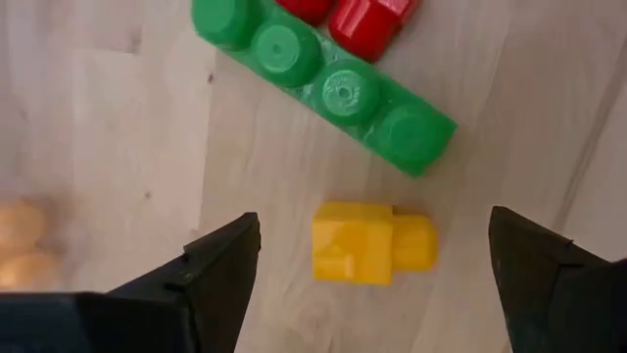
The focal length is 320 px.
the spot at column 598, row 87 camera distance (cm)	13.9
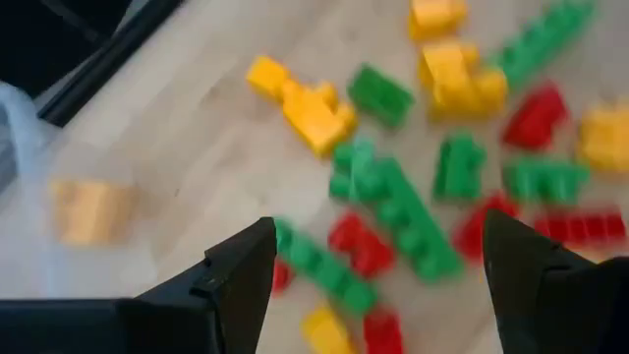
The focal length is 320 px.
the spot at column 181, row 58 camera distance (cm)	38.4
